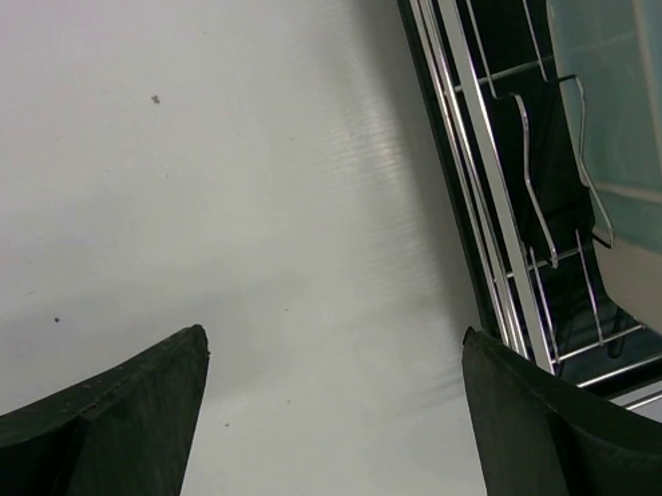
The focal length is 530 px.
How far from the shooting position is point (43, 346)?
0.331 meters

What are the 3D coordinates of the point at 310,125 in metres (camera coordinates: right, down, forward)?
(-0.012, -0.076, 0.329)

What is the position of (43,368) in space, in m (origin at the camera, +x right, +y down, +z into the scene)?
(-0.181, 0.076, 0.333)

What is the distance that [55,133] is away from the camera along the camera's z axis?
317mm

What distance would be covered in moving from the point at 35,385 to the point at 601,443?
35.4 cm

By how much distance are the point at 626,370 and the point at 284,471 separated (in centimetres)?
24.0

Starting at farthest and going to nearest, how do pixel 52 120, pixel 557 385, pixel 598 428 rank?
1. pixel 52 120
2. pixel 557 385
3. pixel 598 428

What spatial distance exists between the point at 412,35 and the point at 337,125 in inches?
2.69

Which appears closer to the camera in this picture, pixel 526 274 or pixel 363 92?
pixel 526 274

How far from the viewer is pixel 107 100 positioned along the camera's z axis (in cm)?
31.7

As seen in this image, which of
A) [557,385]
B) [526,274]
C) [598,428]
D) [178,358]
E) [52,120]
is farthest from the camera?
[52,120]

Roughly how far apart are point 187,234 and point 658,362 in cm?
31.4

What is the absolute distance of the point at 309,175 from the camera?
0.333 meters

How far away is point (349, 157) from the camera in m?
0.334

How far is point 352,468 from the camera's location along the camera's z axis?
0.362 meters

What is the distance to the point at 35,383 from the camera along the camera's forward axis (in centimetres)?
33.4

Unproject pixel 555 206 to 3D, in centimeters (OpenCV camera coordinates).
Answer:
(12.9, -2.4, 29.5)

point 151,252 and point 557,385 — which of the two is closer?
point 557,385

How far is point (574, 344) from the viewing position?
0.322m

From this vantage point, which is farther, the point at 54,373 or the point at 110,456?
the point at 54,373

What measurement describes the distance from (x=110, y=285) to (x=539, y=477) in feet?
0.986

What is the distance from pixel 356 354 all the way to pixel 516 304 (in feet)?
0.448

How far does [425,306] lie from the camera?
1.152 ft
